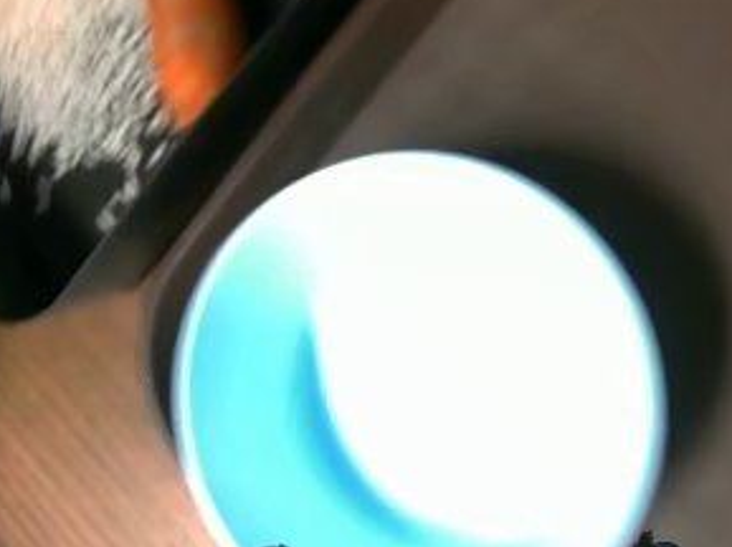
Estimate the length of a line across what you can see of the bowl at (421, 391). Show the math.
True size ≈ 12.0 cm
Edges: (218, 253), (627, 543)
Size in pixels = √((627 - 218)² + (543 - 253)²) = 501 px
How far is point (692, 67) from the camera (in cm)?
22.2
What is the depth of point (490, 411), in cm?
23.6
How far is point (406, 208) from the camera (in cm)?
21.1
